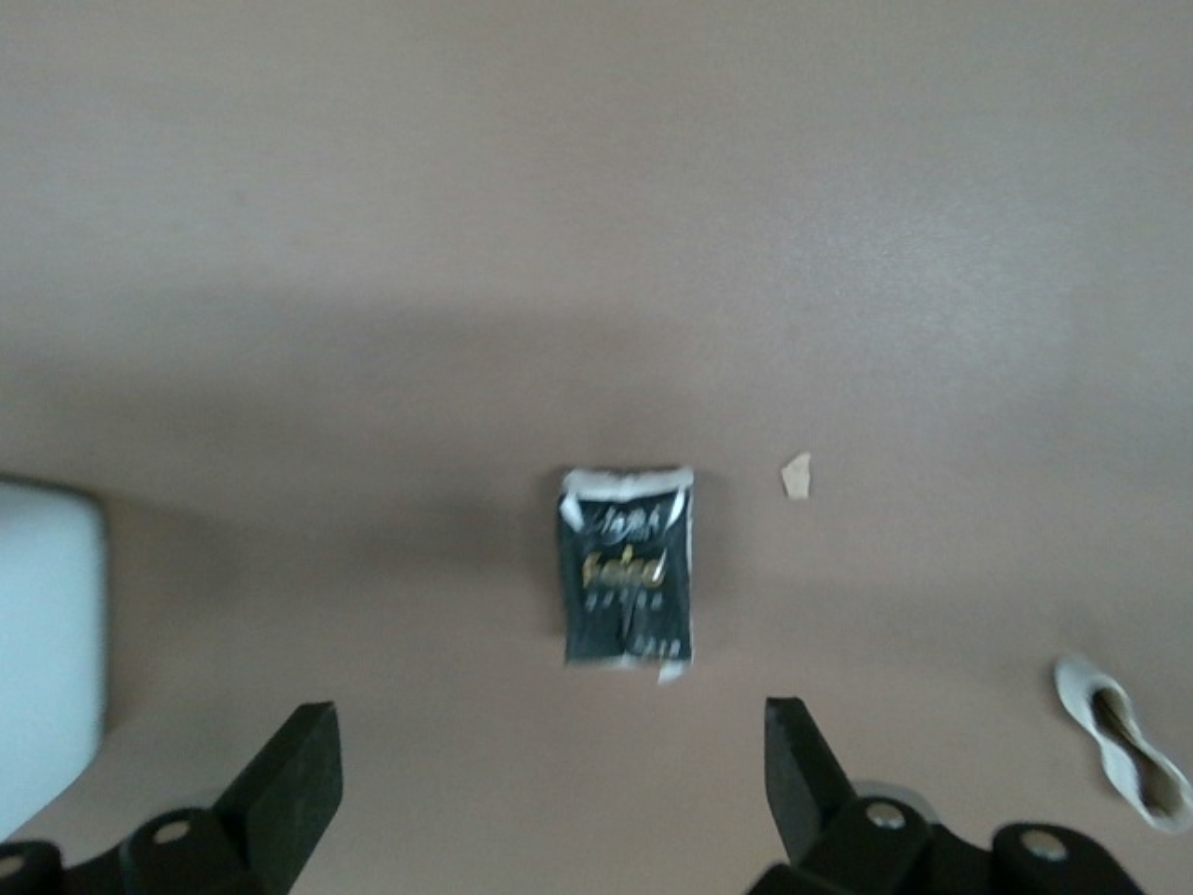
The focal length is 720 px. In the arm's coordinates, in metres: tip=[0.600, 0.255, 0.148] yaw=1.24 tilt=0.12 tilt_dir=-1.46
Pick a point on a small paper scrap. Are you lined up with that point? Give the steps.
Small paper scrap: at (796, 474)
Where the gripper would land: (606, 547)
Error right in the picture ≈ 0.077 m
Error up in the picture ≈ 0.026 m
Picture right, in the arm's axes = (cos(yaw), sin(yaw)) = (cos(1.24), sin(1.24)) = (0.325, 0.946)
Picture up, in the arm's axes = (-sin(yaw), cos(yaw)) = (-0.946, 0.325)
Move = error right * picture right + error up * picture up = 0.077 * (0.325, 0.946) + 0.026 * (-0.946, 0.325) = (0.000, 0.081) m
Target = tip + move = (0.600, 0.255) + (0.000, 0.081) = (0.600, 0.336) m
Distance to move = sqrt(0.000^2 + 0.081^2) = 0.081 m
Lined up (within 0.02 m)? 0.081 >= 0.02, so no
